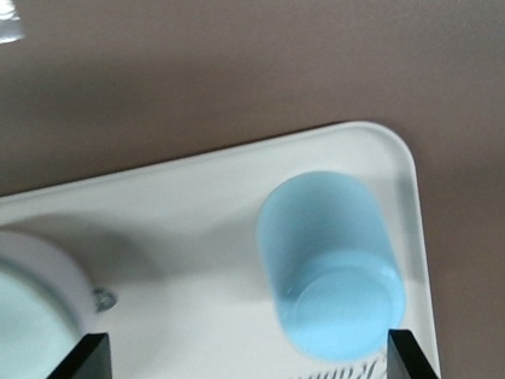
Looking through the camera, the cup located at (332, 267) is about 19.6 cm away.
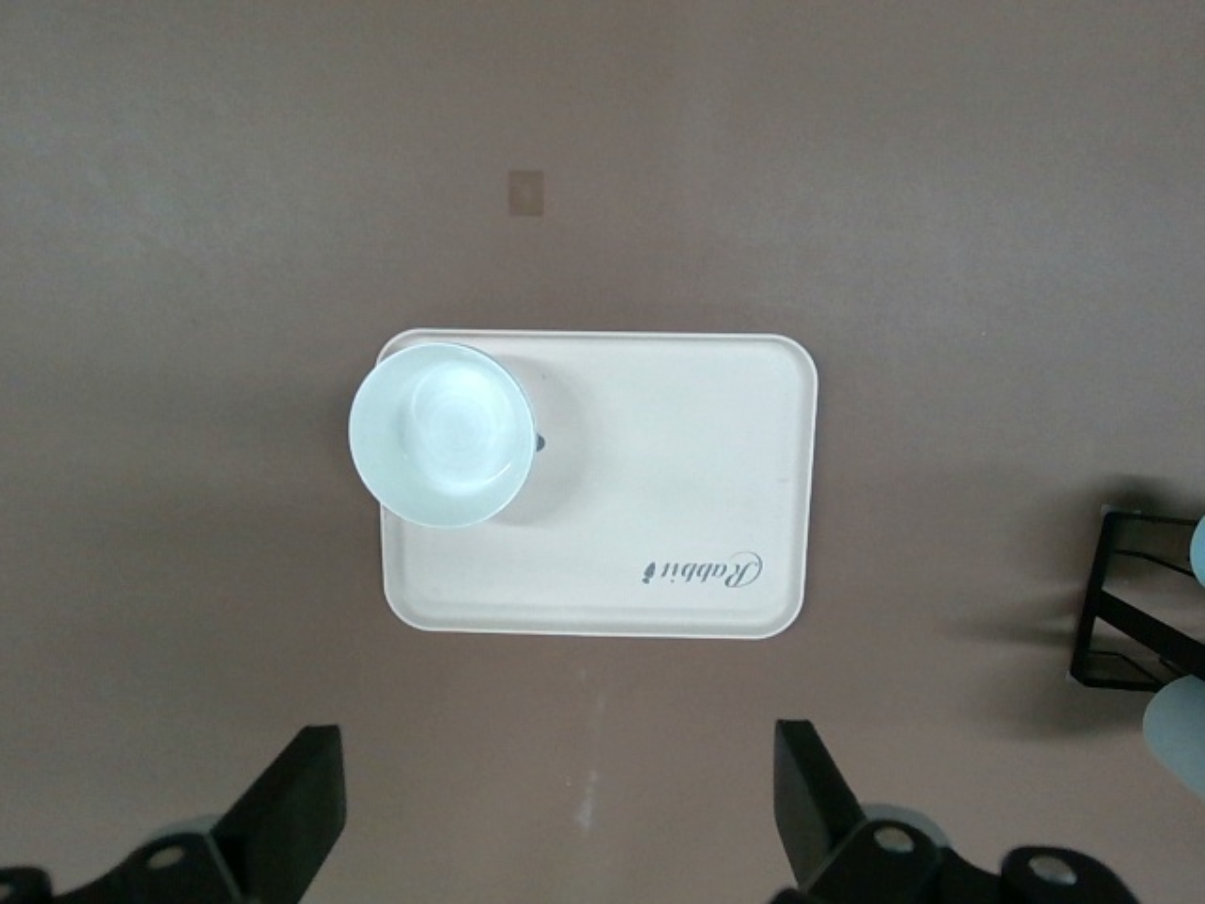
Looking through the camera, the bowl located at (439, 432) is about 50.3 cm away.
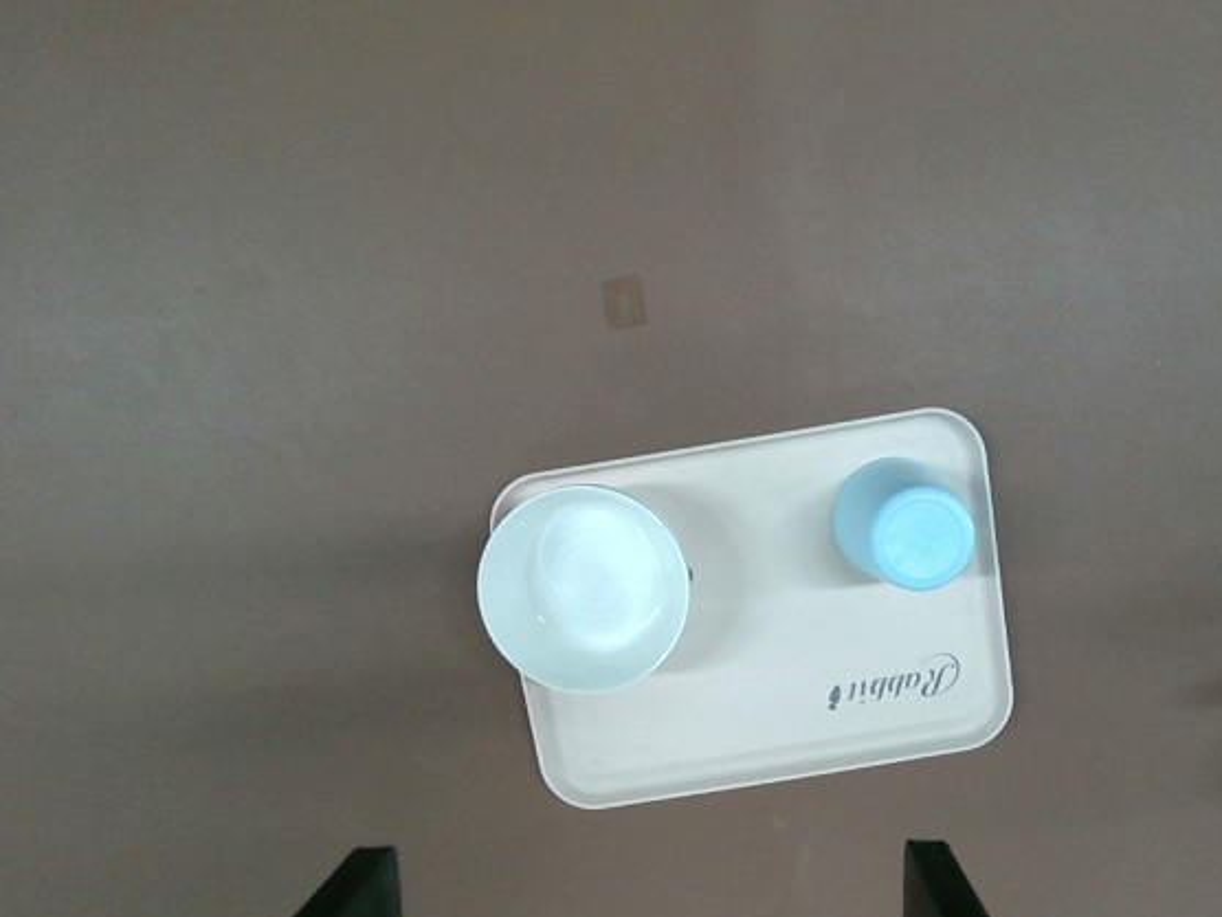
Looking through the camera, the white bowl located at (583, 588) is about 52.0 cm away.
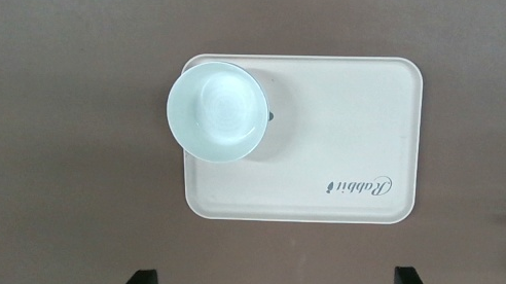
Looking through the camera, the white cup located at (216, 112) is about 50.5 cm away.
